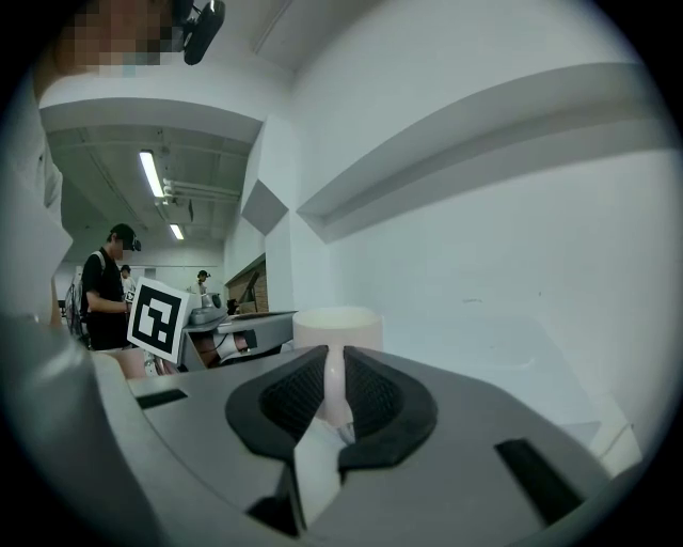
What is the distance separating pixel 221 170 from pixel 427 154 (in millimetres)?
3031

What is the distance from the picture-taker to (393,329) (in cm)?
52.8

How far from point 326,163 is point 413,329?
2.172 feet

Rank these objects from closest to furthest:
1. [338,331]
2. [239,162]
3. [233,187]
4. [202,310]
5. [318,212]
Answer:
1. [338,331]
2. [202,310]
3. [318,212]
4. [239,162]
5. [233,187]

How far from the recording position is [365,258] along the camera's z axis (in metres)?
0.628

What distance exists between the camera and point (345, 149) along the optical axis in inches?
18.41

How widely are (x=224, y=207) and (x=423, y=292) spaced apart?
406.3 cm

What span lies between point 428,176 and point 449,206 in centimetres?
12.3

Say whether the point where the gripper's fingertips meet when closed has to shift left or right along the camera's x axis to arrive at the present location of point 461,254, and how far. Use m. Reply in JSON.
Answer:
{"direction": "right", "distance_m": 0.335}

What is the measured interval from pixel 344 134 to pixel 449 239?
0.494m

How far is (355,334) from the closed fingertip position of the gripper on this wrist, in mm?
19

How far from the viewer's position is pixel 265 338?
149mm

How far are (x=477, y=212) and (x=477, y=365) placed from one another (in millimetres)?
415

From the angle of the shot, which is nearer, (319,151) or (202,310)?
(202,310)

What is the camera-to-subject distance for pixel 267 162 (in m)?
0.655

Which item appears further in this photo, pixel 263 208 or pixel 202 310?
pixel 263 208

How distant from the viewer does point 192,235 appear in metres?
3.830

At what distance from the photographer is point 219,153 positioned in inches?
66.19

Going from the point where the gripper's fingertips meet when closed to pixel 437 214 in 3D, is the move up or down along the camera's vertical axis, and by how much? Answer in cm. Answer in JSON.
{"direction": "up", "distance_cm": 20.9}

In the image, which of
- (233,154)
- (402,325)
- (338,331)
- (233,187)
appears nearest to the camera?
(338,331)

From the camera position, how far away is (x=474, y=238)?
349 mm

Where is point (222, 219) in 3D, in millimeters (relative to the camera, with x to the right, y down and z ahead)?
(-2975, -1196, 3448)

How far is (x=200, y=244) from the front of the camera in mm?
4019

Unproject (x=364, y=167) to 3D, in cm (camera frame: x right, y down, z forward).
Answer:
(7.7, -32.1, 46.7)

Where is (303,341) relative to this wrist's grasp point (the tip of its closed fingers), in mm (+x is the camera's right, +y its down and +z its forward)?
(-21, 4, 9)

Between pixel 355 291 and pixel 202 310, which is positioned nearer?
pixel 202 310

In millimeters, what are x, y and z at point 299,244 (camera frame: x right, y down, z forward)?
(-186, -104, 711)
